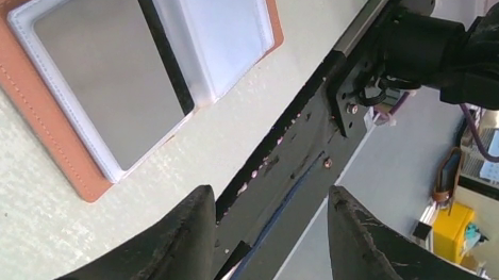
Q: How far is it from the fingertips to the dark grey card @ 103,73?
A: 10.1 centimetres
